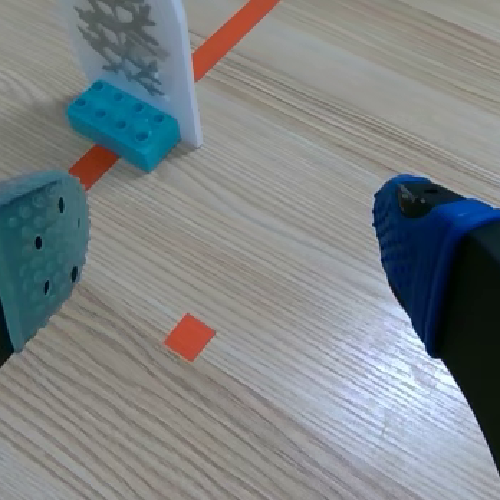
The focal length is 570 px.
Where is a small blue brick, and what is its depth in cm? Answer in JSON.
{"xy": [117, 119], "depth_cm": 34.6}
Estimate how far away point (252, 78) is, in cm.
40.5
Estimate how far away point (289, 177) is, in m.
0.357
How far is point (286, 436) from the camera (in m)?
0.268
